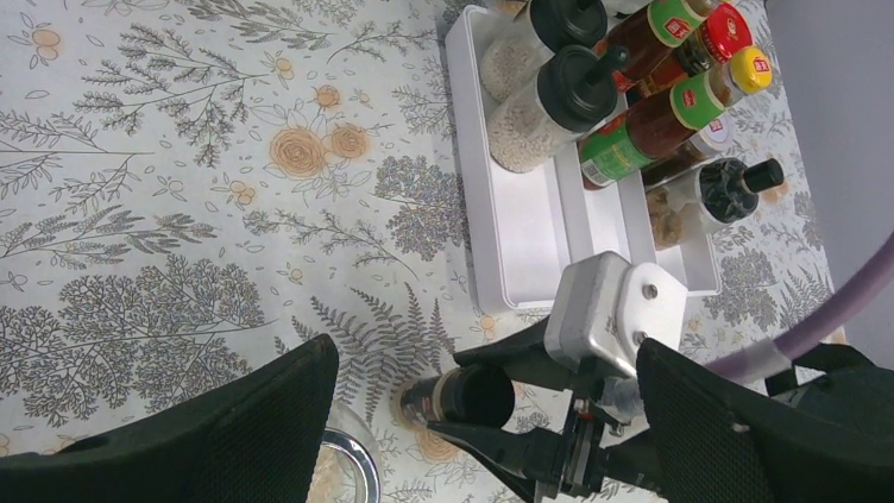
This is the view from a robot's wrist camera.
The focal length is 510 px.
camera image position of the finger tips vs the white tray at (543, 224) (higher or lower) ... lower
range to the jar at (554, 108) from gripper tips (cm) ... 28.7
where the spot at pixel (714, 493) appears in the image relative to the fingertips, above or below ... below
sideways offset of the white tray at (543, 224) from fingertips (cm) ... right: 4.7
